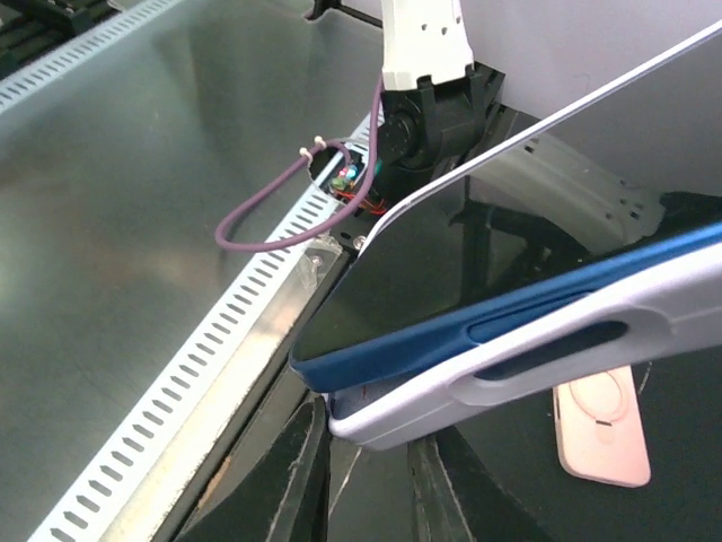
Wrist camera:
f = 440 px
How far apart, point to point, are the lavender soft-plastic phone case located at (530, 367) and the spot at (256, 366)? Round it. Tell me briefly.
0.34 m
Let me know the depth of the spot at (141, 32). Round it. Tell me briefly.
I'd say 0.59 m.
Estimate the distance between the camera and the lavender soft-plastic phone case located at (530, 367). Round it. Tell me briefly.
0.06 m or so.
